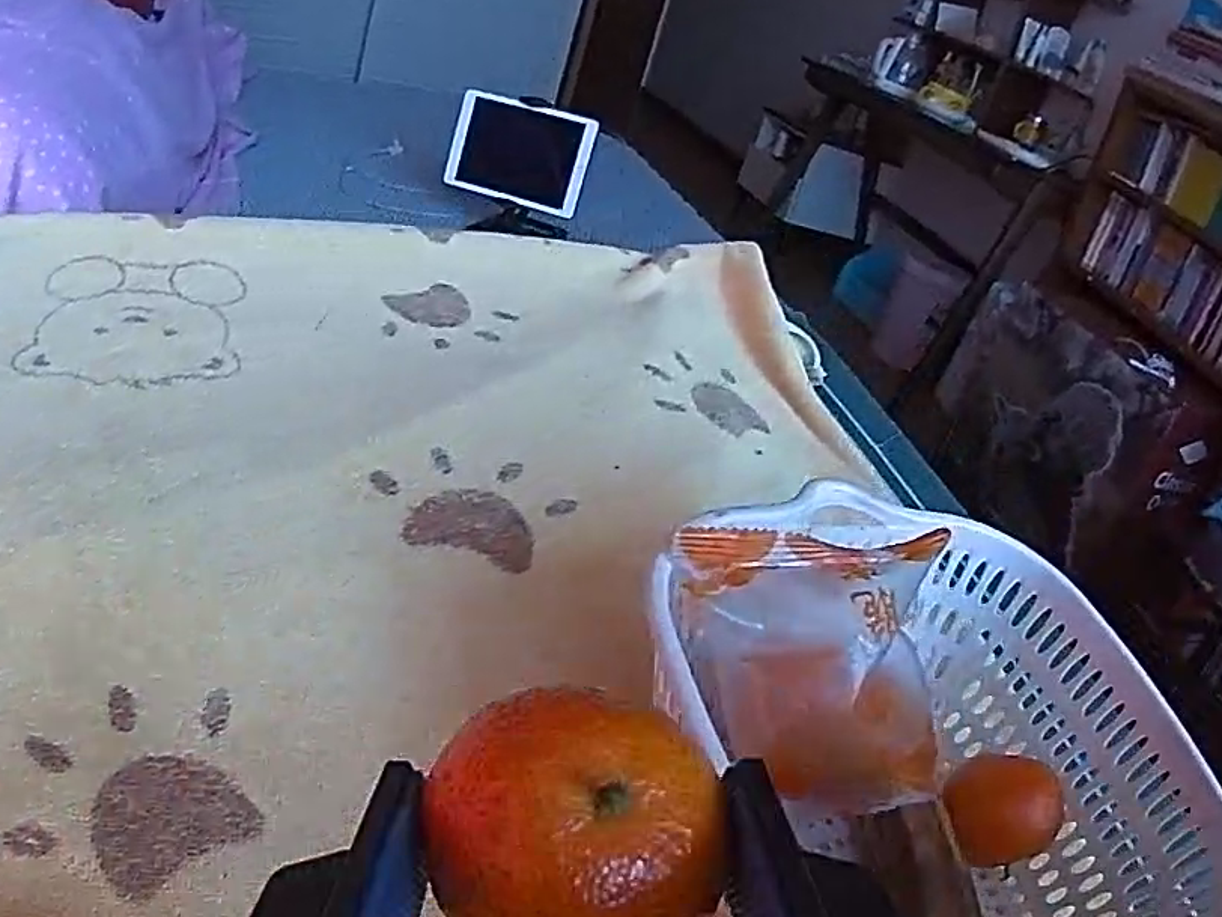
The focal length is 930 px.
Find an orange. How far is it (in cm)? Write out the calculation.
Position in the image: (575, 836)
Edges: (425, 850), (724, 831)
Apparent span = √((724 − 425)² + (850 − 831)²) = 300 px
Actual span ≈ 3.5 cm
Depth = focal length × actual span / apparent span = 930 × 3.5 / 300 = 10.8 cm
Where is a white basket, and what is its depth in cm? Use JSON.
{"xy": [1108, 741], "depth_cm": 25.6}
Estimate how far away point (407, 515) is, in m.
0.32
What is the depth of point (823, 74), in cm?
275.0
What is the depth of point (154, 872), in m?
0.20
